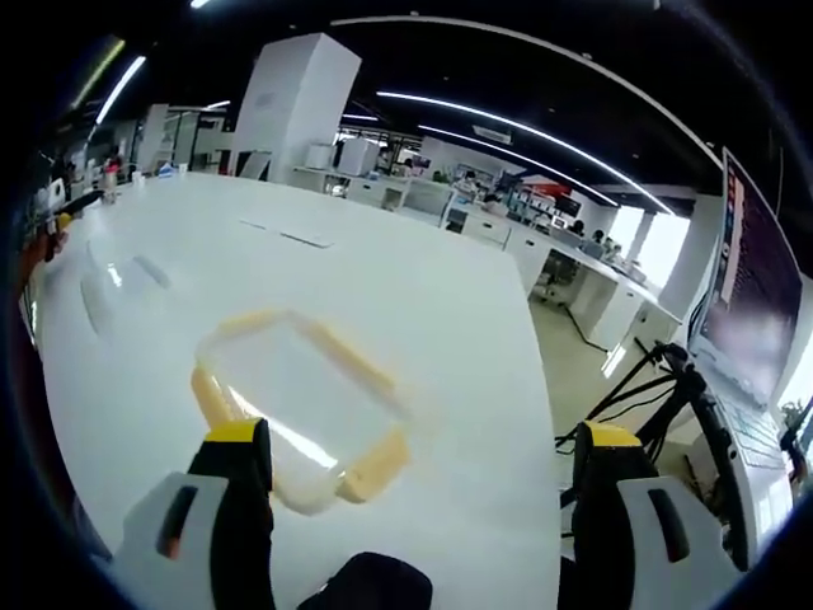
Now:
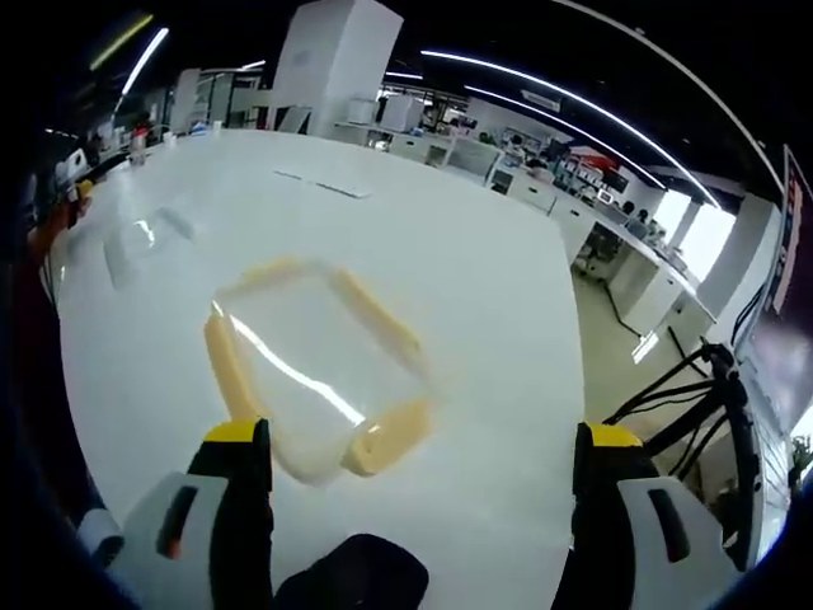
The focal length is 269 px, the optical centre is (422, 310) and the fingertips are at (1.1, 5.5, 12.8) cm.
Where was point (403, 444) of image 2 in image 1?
[389, 472]
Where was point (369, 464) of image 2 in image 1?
[360, 491]
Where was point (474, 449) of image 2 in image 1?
[455, 471]
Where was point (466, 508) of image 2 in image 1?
[456, 524]
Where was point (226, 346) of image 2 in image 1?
[215, 396]
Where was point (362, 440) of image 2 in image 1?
[352, 469]
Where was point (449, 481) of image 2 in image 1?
[435, 500]
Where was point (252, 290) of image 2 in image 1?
[228, 338]
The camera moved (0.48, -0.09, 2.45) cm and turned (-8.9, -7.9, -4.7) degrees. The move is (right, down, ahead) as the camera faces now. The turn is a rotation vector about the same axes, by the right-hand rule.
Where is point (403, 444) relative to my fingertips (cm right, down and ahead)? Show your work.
Match in image 1: (389, 472)
Lens distortion: too large to triangulate
Estimated depth ≈ 17.0 cm
Right of the camera ≈ -1.4 cm
Down from the camera ≈ 9.4 cm
Offset = (right, down, depth) - fingertips = (-1.4, 9.4, 17.0) - (1.1, 5.5, 12.8) = (-2.5, 3.9, 4.2) cm
Between the fingers? no
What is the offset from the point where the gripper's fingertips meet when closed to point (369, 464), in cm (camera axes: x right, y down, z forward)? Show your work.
Match in image 1: (360, 491)
Lens distortion: too large to triangulate
Estimated depth ≈ 14.8 cm
Right of the camera ≈ -3.4 cm
Down from the camera ≈ 9.8 cm
Offset = (right, down, depth) - fingertips = (-3.4, 9.8, 14.8) - (1.1, 5.5, 12.8) = (-4.5, 4.3, 2.0) cm
Between the fingers? no
